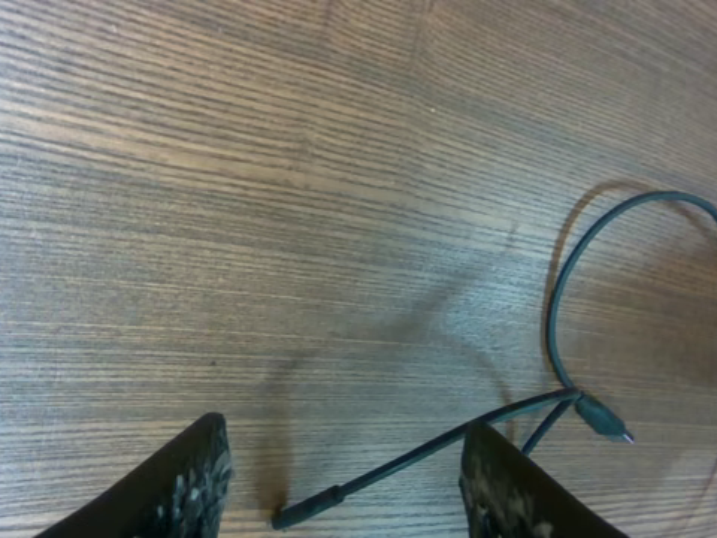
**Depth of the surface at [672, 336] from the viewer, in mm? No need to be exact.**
281 mm.

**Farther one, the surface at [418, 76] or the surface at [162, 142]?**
The surface at [418, 76].

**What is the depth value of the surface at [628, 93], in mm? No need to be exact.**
234 mm.

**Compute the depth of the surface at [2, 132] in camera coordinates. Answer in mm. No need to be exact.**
138 mm.

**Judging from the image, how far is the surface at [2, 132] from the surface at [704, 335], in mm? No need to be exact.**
358 mm.

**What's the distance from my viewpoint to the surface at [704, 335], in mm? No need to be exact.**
293 mm.

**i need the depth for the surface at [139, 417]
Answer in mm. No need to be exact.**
168 mm.

